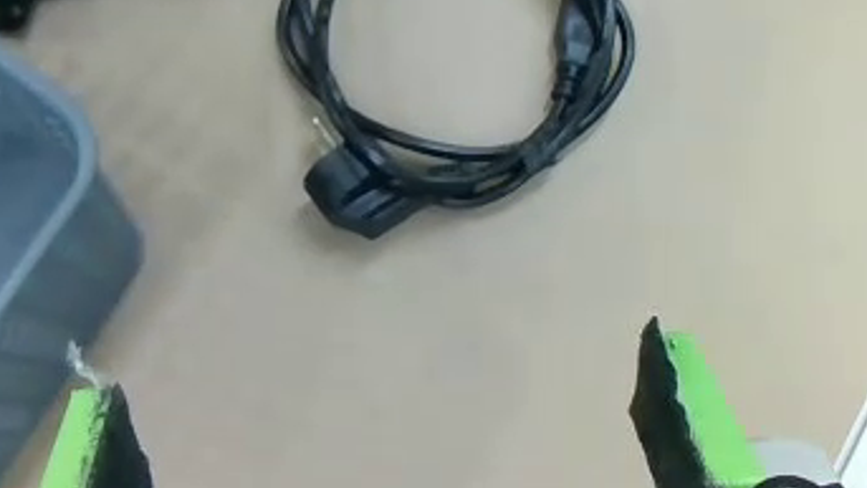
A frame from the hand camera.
> Planning a pinch grasp on the plug at (360, 203): how wide is it, in cm?
Approximately 3 cm.
> Work out how far the plug at (360, 203) is from the camera's viewpoint. [cm]
Approximately 37 cm.
> What size is the plug at (360, 203) along its longest edge, in cm?
Approximately 4 cm.
